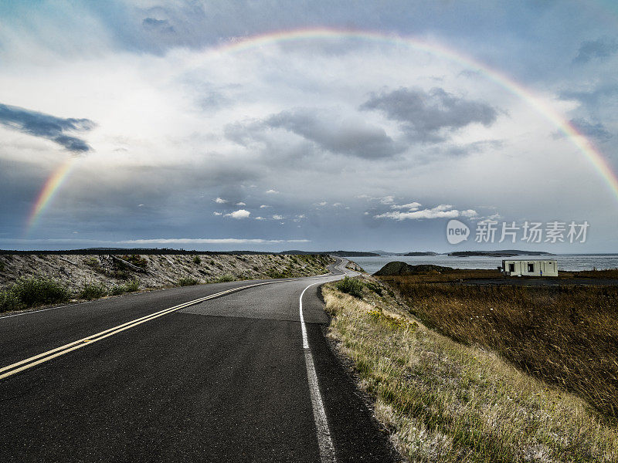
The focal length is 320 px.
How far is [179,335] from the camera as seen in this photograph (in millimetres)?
7488

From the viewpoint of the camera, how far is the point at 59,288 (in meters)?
13.0

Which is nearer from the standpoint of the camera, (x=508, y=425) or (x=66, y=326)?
(x=508, y=425)

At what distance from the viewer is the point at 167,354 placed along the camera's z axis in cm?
603

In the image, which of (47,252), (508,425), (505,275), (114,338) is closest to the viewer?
(508,425)

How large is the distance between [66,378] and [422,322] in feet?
48.6

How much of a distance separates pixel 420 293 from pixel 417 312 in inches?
316

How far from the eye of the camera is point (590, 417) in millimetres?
5777

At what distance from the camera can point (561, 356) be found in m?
9.15

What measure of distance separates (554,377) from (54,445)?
10458 millimetres

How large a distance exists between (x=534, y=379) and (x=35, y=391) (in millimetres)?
10067

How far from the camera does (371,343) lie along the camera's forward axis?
23.9 feet

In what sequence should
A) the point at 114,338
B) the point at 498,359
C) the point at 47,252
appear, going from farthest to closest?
the point at 47,252
the point at 498,359
the point at 114,338

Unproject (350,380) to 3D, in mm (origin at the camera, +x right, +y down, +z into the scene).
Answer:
(670, 2425, 5125)

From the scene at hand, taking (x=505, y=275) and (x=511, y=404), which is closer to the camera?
(x=511, y=404)

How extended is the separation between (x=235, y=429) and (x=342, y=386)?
1.91 m

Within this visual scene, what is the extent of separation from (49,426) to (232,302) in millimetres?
10101

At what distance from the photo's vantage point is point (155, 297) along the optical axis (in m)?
14.4

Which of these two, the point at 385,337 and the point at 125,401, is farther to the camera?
the point at 385,337

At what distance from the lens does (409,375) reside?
5516mm

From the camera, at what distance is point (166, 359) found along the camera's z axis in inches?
225

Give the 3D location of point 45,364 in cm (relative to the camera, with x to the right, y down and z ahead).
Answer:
(-435, 220, 523)

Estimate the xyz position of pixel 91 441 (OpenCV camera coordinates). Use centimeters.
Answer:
(-221, 214, 321)
